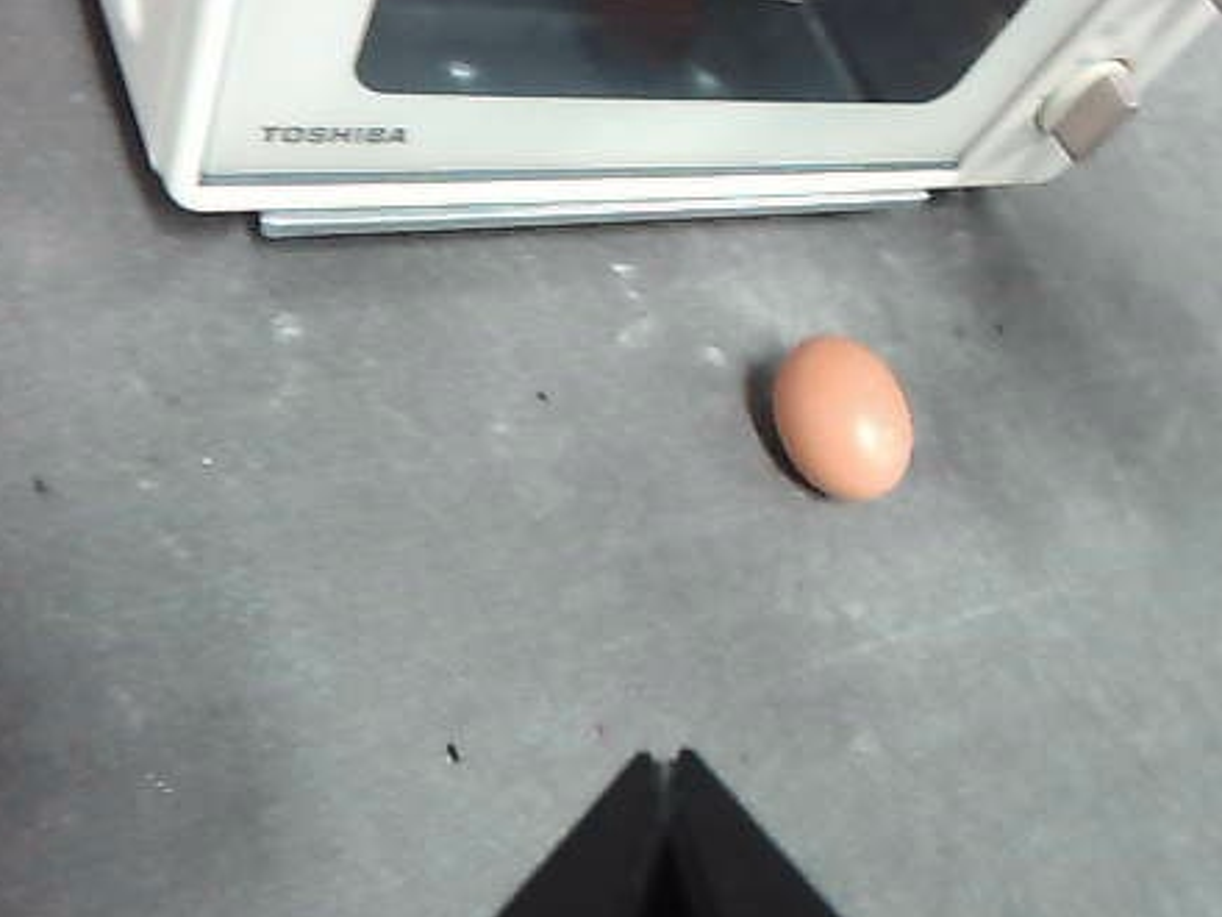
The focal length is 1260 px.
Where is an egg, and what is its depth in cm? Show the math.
Position in the image: (842, 415)
Opposite edges: (793, 345), (878, 495)
Size in the image = √((878 − 793)² + (495 − 345)²) = 172 px
Real size ≈ 5.9 cm
Depth = focal length × real size / size in the image = 1260 × 5.9 / 172 = 43.2 cm
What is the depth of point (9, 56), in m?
0.380
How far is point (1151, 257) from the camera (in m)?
0.600
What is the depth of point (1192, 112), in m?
0.690
